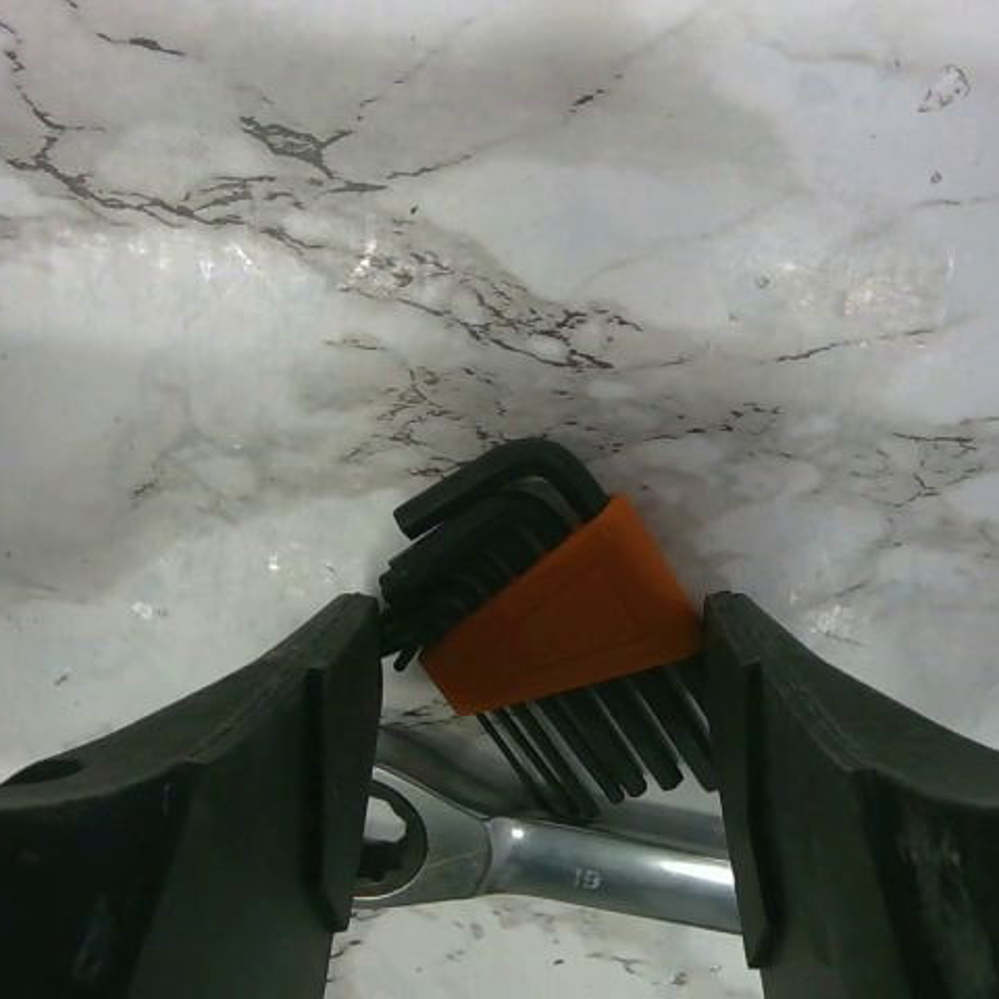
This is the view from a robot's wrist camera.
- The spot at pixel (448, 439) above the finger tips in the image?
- Yes.
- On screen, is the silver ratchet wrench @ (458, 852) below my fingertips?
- Yes.
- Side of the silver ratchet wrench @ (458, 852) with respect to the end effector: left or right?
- Confirmed: left.
